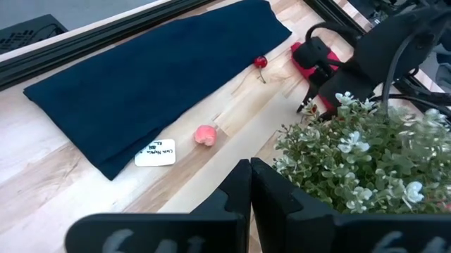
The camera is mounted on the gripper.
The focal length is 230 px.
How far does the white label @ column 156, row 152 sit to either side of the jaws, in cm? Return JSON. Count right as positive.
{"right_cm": -10.3}
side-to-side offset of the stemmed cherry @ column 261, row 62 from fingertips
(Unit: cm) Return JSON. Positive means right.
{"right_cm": 5.1}
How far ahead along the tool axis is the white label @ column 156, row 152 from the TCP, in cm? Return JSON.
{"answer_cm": 17.1}
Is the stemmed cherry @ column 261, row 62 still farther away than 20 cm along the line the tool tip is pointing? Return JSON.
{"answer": true}
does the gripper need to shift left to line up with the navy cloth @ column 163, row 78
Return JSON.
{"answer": true}
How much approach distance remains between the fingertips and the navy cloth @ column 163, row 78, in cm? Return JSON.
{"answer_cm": 25.1}
